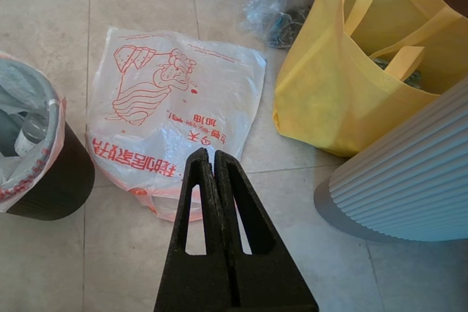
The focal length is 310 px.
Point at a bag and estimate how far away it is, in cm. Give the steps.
Location: (178, 84)
Opposite edges: (88, 104), (244, 143)
Size in the image = √((244 - 88)² + (143 - 104)²) = 161 px
Physical size ≈ 35.5 cm
Distance from the camera = focal length × physical size / size in the image = 310 × 35.5 / 161 = 68.4 cm
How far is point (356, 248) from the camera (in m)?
0.62
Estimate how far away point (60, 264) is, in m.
0.62
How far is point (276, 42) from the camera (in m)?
0.74
